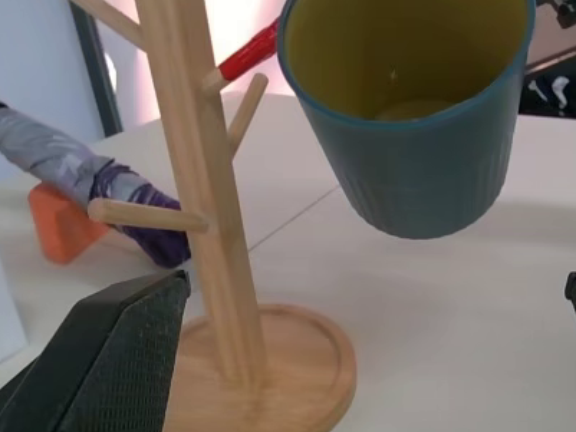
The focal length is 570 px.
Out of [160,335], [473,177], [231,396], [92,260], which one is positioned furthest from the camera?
[92,260]

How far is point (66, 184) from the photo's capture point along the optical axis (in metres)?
0.476

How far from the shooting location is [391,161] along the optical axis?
0.594 feet

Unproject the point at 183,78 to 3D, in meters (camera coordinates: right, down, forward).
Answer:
(-0.043, -0.057, 0.243)

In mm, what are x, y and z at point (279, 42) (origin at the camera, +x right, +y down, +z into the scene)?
(-2, -54, 181)

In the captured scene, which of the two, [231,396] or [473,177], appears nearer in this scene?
[473,177]

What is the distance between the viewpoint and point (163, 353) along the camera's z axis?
0.293ft

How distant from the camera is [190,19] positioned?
240 mm

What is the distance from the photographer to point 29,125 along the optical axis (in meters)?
0.511

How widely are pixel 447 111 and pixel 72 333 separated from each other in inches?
4.92

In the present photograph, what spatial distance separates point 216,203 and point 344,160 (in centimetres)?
8.7

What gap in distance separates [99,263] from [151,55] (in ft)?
0.913

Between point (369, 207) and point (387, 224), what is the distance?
1.4 centimetres

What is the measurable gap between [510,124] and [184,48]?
0.133 meters

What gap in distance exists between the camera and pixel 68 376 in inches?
2.55

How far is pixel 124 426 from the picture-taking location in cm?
7.4

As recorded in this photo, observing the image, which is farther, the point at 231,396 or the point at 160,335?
the point at 231,396

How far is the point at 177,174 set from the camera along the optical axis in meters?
0.265

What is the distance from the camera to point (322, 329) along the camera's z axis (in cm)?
34.8

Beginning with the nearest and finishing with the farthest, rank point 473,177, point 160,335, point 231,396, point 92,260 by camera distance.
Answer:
point 160,335 → point 473,177 → point 231,396 → point 92,260

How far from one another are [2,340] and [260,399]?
7.66 inches

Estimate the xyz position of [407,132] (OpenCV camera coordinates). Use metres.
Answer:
(0.035, -0.024, 0.166)
